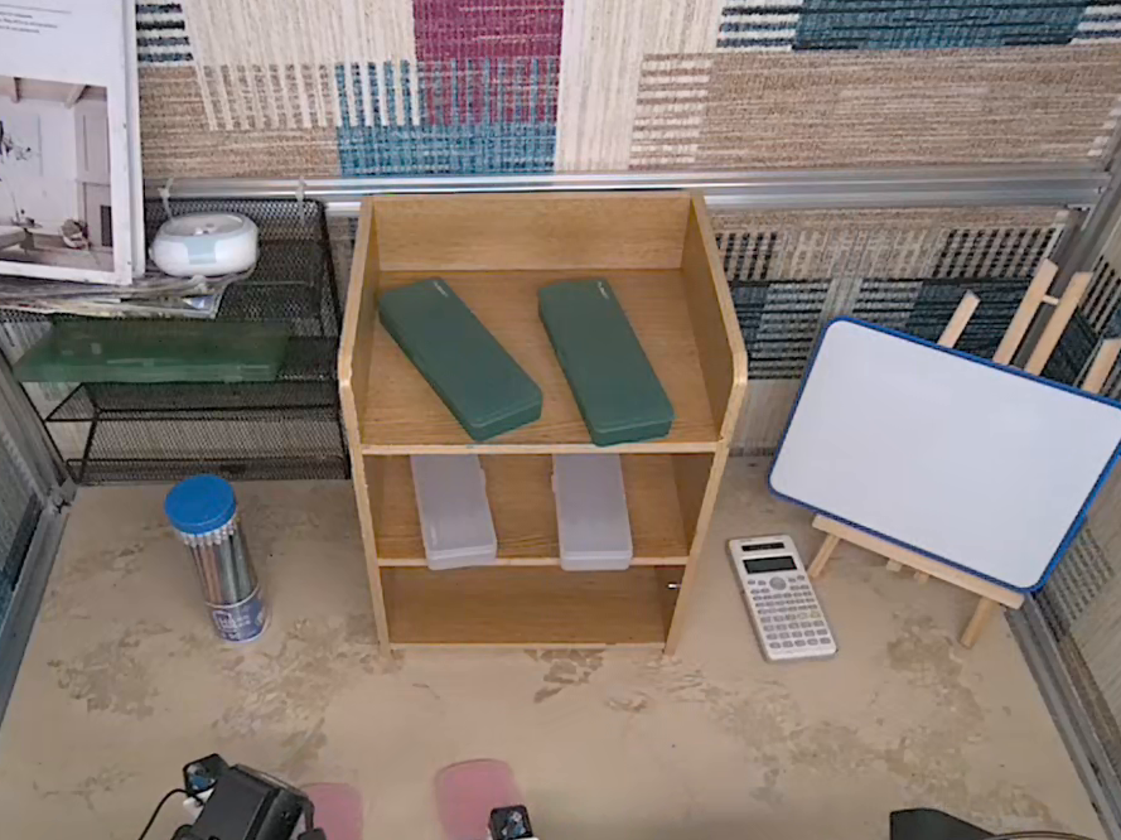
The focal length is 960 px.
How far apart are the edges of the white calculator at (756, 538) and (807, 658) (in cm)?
16.6
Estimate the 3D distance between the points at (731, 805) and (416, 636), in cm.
36.6
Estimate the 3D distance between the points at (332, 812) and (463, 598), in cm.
27.6
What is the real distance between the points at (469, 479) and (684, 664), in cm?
31.6
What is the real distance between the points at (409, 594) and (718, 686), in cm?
35.3
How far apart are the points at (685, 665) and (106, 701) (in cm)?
62.5
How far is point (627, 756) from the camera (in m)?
0.98
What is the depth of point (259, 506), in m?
1.20
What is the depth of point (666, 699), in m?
1.02
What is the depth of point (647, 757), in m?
0.98
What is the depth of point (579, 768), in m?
0.97
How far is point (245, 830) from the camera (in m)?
0.62
